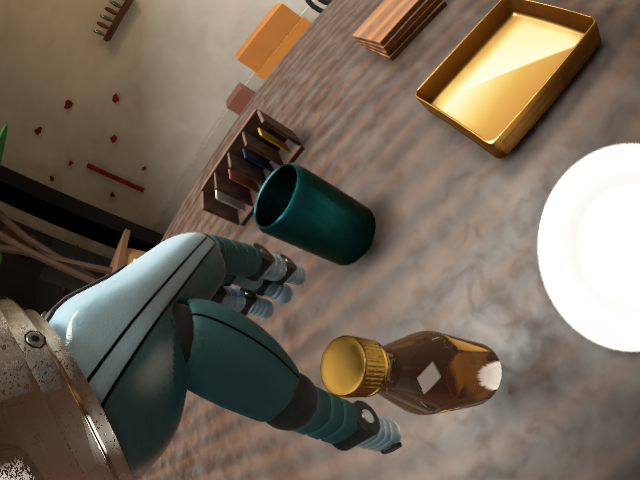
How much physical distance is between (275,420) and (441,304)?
0.27m

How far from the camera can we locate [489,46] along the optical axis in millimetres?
367

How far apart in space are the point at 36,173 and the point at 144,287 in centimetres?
512.9

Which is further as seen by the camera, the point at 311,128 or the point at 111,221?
the point at 111,221

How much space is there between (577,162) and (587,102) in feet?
0.29

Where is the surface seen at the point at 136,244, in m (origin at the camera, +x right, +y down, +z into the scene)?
(-1.641, 0.040, 2.655)

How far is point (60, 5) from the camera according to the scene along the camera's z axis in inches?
87.10

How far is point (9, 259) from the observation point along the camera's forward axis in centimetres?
310.6

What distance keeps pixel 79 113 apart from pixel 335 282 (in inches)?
170.47

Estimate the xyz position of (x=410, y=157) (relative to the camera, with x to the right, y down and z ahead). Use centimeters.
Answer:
(12.0, -11.0, 42.1)

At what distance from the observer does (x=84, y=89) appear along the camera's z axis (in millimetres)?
2977

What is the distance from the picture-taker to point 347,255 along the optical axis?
417 millimetres

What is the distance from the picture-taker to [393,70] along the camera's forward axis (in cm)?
51.6

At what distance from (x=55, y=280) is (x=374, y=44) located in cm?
313.6

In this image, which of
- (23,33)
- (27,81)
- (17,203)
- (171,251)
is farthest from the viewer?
(27,81)

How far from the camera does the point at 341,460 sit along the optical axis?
1.075 ft

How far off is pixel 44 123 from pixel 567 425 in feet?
16.10

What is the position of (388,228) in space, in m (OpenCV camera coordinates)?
(0.086, -0.014, 0.409)

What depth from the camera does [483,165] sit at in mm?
332

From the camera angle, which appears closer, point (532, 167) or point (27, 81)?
point (532, 167)

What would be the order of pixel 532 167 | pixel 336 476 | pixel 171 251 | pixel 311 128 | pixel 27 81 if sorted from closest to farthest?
pixel 171 251, pixel 532 167, pixel 336 476, pixel 311 128, pixel 27 81

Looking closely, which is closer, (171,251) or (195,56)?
(171,251)

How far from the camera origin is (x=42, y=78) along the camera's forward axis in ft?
8.68
